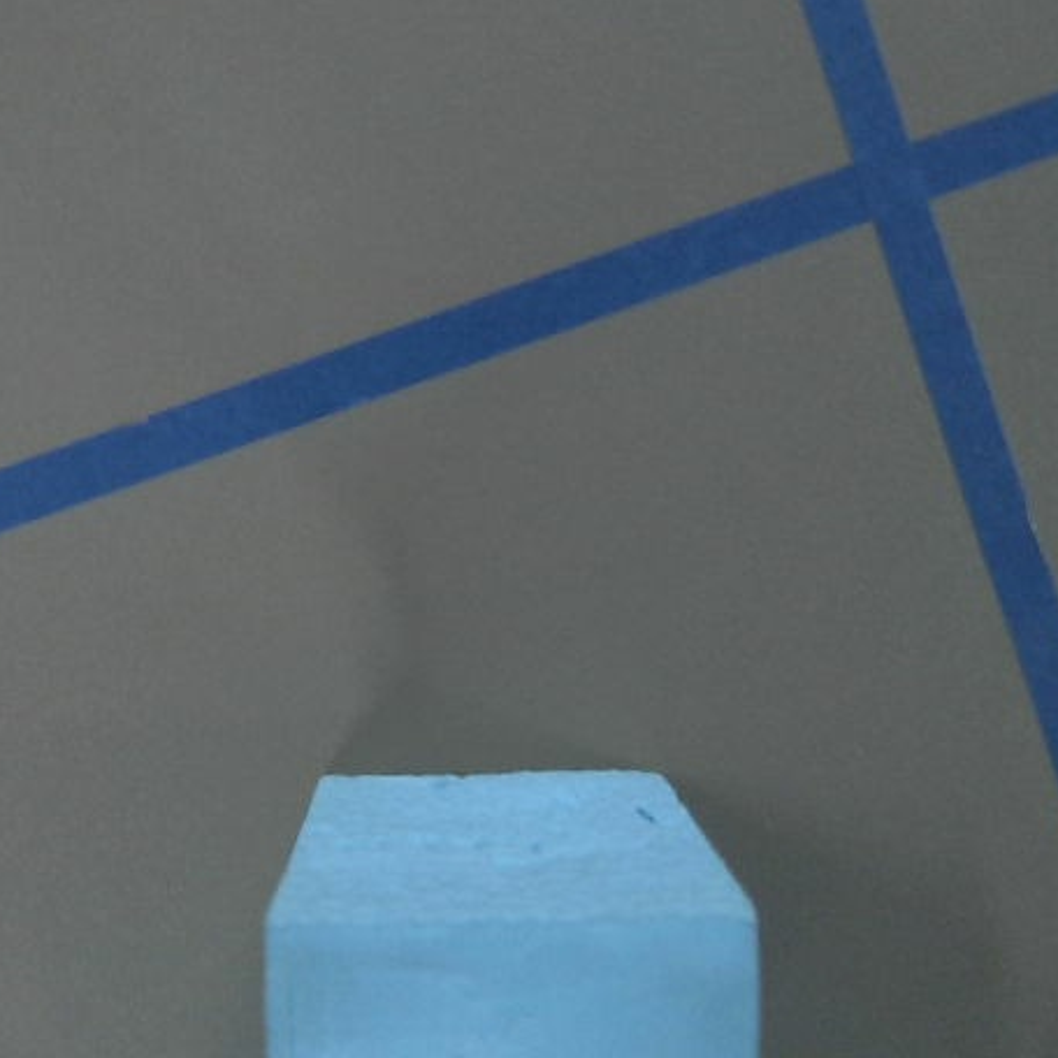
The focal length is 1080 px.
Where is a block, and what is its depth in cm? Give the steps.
Location: (520, 912)
Endpoints: (267, 915), (755, 915)
Size in the image = 755 - 267 = 488 px
Physical size ~ 5.8 cm
Depth = focal length * physical size / size in the image = 1080 * 5.8 / 488 = 12.8 cm
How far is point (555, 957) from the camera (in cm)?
12.7
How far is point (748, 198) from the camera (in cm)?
18.0
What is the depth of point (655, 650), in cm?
18.4
